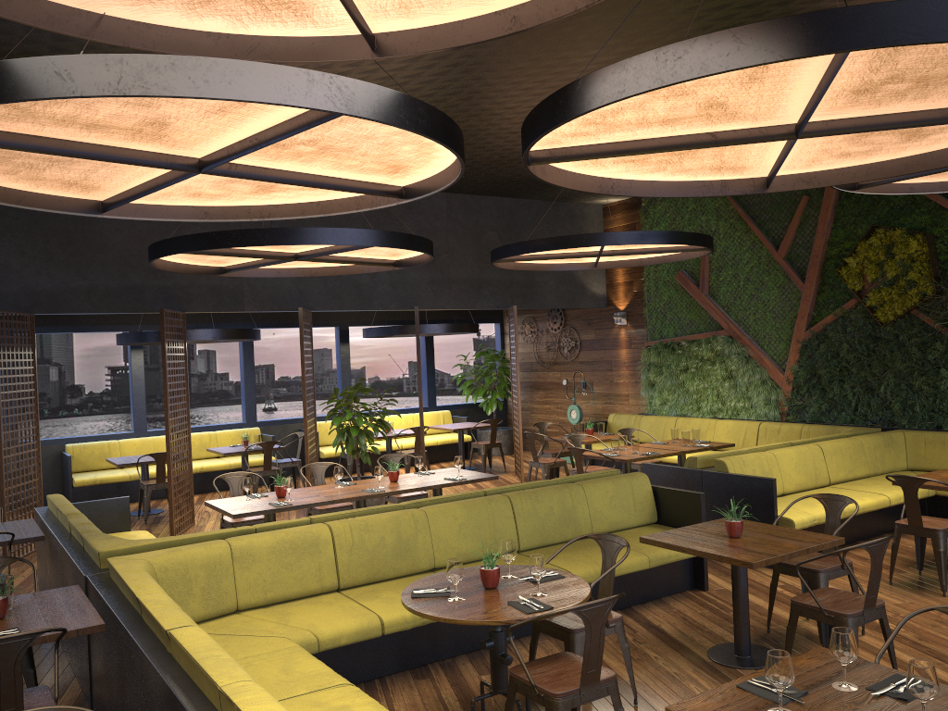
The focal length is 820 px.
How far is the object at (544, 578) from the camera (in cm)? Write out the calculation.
Edges: (520, 581), (559, 571)
Real size ≈ 22.4 cm
Size in the image = √((559 - 520)² + (581 - 571)²) = 40 px
Depth = focal length · real size / size in the image = 820 · 22.4 / 40 = 459.2 cm
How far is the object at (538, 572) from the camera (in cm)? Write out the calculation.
Edges: (534, 553), (542, 596)
Real size ≈ 22.5 cm
Size in the image = √((542 - 534)² + (596 - 553)²) = 44 px
Depth = focal length · real size / size in the image = 820 · 22.5 / 44 = 419.3 cm
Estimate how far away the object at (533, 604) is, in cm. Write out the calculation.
Edges: (508, 602), (552, 609)
Real size ≈ 22.6 cm
Size in the image = √((552 - 508)² + (609 - 602)²) = 45 px
Depth = focal length · real size / size in the image = 820 · 22.6 / 45 = 411.8 cm
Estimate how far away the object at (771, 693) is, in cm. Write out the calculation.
Edges: (742, 682), (803, 701)
Real size ≈ 22.9 cm
Size in the image = √((803 - 742)² + (701 - 682)²) = 64 px
Depth = focal length · real size / size in the image = 820 · 22.9 / 64 = 293.4 cm
